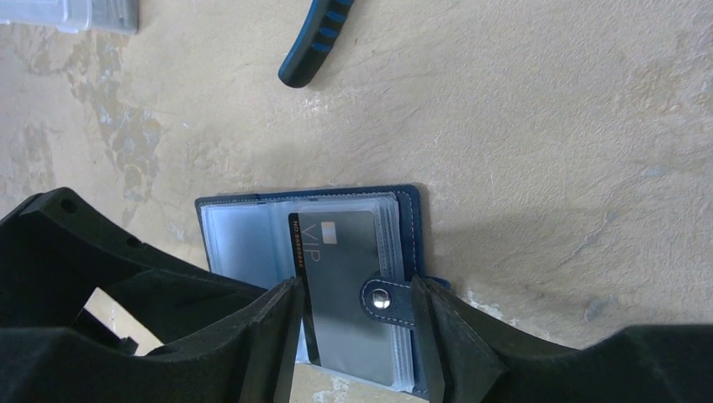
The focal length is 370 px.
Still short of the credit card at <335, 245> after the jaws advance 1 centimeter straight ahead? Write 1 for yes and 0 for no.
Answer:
1
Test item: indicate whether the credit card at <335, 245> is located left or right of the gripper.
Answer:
Left.
